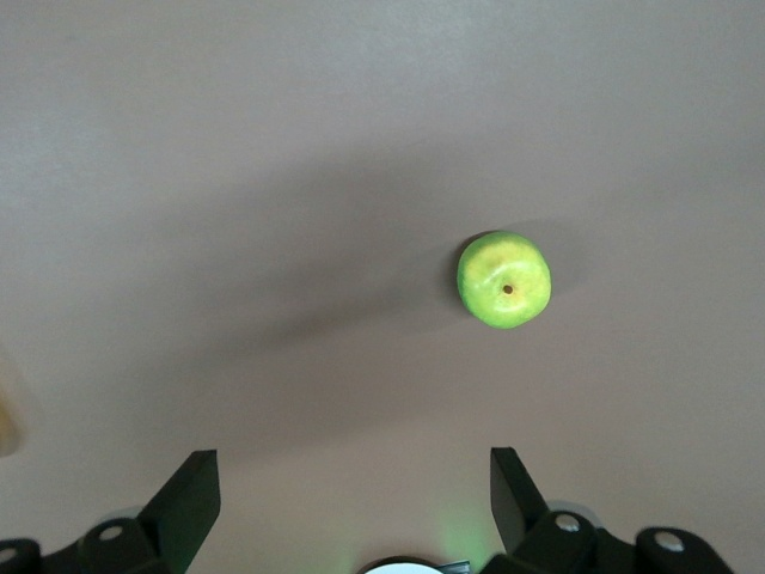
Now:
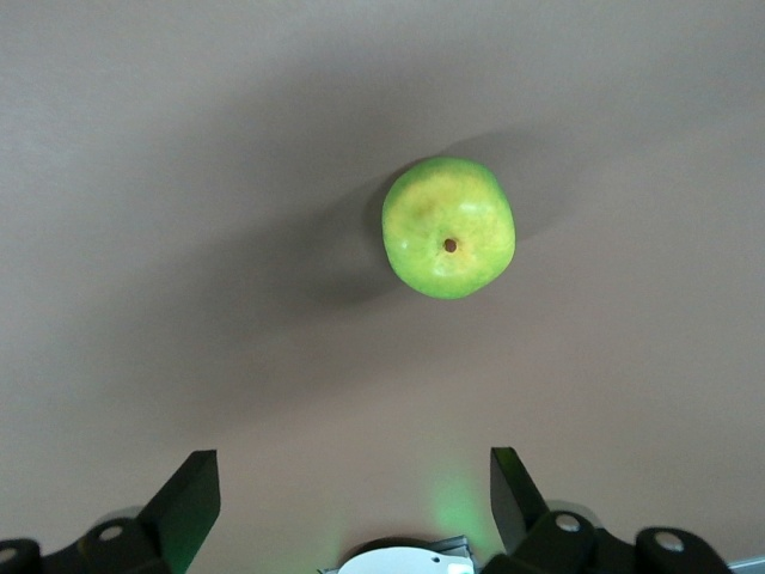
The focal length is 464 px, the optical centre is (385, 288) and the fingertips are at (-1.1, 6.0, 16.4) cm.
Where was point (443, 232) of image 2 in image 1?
[505, 280]
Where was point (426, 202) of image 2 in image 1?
[496, 258]
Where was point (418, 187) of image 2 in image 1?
[491, 247]
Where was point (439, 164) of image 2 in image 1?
[504, 235]
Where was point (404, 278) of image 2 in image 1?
[473, 308]
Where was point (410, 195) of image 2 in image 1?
[485, 252]
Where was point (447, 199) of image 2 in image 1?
[511, 257]
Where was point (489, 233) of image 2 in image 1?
[536, 283]
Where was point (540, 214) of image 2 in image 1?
[569, 278]
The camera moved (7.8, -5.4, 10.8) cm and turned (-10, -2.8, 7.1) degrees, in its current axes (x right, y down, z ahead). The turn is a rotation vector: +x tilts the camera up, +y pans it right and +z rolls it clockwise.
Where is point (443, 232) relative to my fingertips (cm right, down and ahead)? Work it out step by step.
Same point in image 1: (505, 280)
Lens distortion: small
Without the rotation = (505, 280) rotated by (10, 2.8, -7.1) degrees = (525, 180)
Parallax in x = 525 - 443 = 82 px
Pixels from centre = 525 - 385 = 140 px
Depth = (focal length × move right - pixels from centre × move ahead) / parallax = (464 × 7.8 - 140 × 10.8) / 82 = (3619.2 - 1512) / 82 = 2107.2 / 82 = 25.7 cm
Right of the camera = (x - centre x) × depth / focal length = (443 - 385) × 25.7 / 464 = 3.2 cm
Down from the camera = (y - centre y) × depth / focal length = (232 - 288) × 25.7 / 464 = -3.1 cm
From the fingertips = (right, down, depth) - fingertips = (3.2, -3.1, 25.7) - (-1.1, 6.0, 16.4) = (4.3, -9.1, 9.3) cm
Between the fingers? no
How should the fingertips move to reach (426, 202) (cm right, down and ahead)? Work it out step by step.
Same point in image 1: (496, 258)
Lens distortion: small
Without the rotation = (496, 258) rotated by (10, 2.8, -7.1) degrees = (514, 158)
Parallax in x = 514 - 426 = 88 px
Pixels from centre = 514 - 385 = 129 px
Depth = (focal length × move right - pixels from centre × move ahead) / parallax = (464 × 7.8 - 129 × 10.8) / 88 = (3619.2 - 1393.2) / 88 = 2226 / 88 = 25.3 cm
Right of the camera = (x - centre x) × depth / focal length = (426 - 385) × 25.3 / 464 = 2.2 cm
Down from the camera = (y - centre y) × depth / focal length = (202 - 288) × 25.3 / 464 = -4.7 cm
From the fingertips = (right, down, depth) - fingertips = (2.2, -4.7, 25.3) - (-1.1, 6.0, 16.4) = (3.3, -10.7, 8.9) cm
Between the fingers? no
